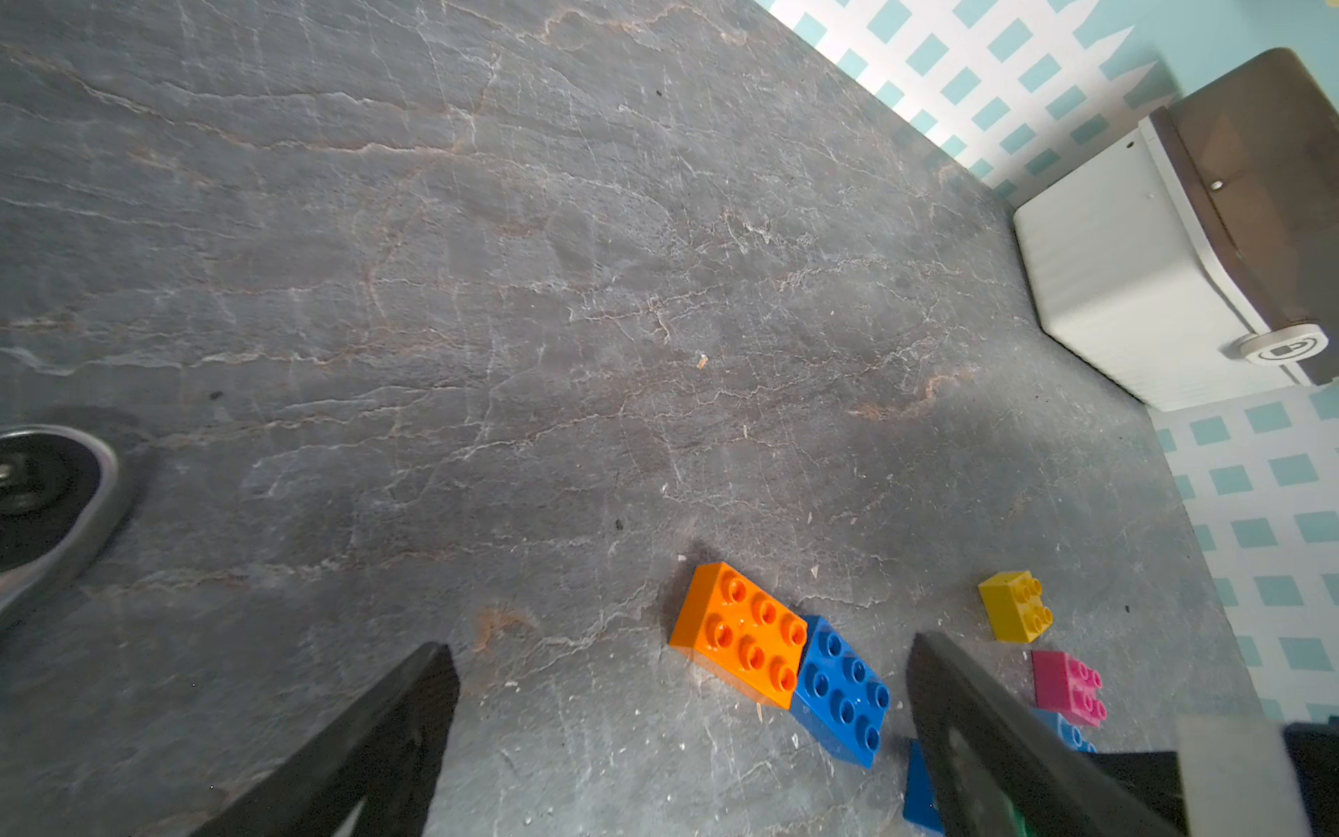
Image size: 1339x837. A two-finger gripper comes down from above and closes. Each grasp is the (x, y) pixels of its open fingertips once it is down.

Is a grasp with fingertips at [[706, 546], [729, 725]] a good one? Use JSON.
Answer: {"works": true}

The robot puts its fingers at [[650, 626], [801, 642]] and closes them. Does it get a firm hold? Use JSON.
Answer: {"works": false, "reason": "finger_hits_object"}

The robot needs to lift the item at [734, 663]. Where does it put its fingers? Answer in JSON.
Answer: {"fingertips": [[709, 749], [778, 561]]}

